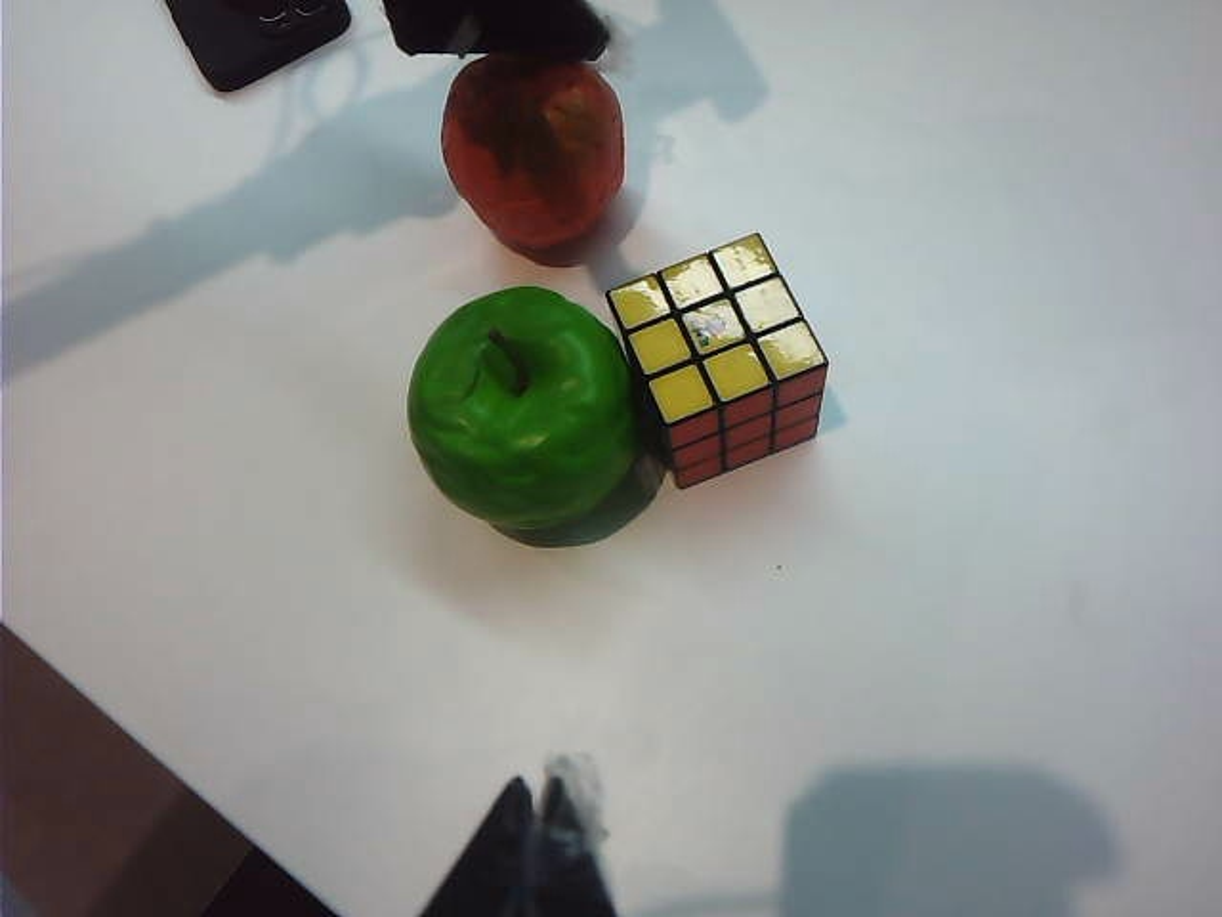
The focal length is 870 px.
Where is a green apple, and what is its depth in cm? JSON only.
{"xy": [520, 405], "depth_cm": 27.6}
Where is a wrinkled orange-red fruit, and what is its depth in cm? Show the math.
Pixel: (531, 151)
Endpoints: (443, 153), (625, 169)
Apparent size = √((625 − 443)² + (169 − 153)²) = 183 px
True size ≈ 7.1 cm
Distance from the camera = focal length × true size ÷ apparent size = 870 × 7.1 ÷ 183 = 33.8 cm
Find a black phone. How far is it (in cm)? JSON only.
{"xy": [254, 29], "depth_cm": 43.6}
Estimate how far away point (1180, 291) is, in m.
0.331
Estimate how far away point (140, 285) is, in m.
0.396
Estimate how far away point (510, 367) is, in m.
0.281
